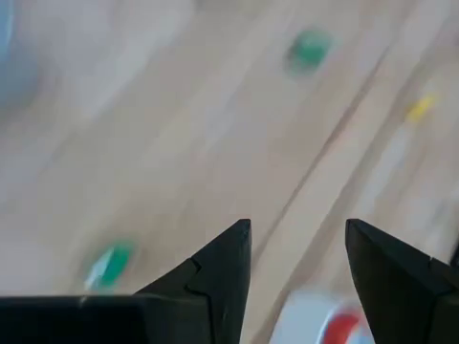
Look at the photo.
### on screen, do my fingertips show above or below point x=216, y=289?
above

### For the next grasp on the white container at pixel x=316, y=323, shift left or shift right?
right

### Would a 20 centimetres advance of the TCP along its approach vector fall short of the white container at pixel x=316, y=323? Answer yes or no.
no

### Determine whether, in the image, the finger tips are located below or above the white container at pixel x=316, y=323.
above

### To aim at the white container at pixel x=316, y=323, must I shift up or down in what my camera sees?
down

